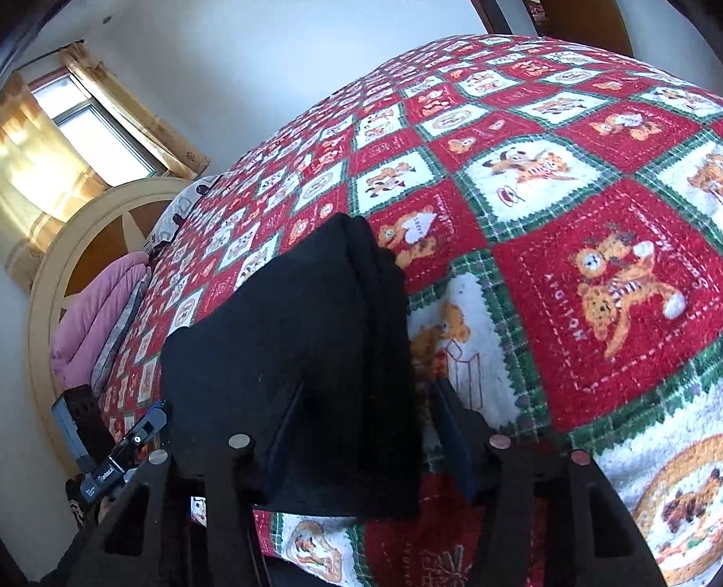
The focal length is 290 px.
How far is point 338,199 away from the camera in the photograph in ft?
0.95

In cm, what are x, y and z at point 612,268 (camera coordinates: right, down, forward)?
(9.8, -1.2, 8.2)

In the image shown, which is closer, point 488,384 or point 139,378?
point 488,384

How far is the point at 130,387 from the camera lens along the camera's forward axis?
412 millimetres

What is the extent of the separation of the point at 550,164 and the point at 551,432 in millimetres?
150

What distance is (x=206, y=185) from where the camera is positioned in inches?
51.73

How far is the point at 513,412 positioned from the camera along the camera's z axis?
88 millimetres

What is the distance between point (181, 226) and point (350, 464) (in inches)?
52.86

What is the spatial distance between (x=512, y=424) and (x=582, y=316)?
4.9cm

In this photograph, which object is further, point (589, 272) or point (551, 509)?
point (589, 272)

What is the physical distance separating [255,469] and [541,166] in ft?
0.67

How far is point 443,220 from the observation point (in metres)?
0.17

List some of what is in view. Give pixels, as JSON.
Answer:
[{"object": "pink blanket", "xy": [102, 316]}, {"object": "headboard", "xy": [50, 287]}]

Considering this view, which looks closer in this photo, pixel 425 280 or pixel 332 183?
pixel 425 280

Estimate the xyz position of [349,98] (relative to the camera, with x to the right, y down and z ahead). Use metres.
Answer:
(-0.040, -0.630, 0.775)

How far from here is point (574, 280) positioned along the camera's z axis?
0.09m

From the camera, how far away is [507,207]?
0.455ft

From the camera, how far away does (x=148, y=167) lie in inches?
57.72
